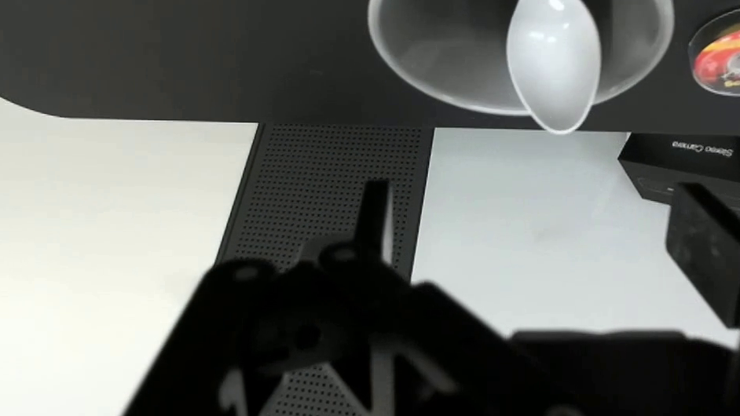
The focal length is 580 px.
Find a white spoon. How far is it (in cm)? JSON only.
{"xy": [554, 51], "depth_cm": 18.0}
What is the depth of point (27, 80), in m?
0.519
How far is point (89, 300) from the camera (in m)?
0.902
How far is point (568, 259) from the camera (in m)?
0.814
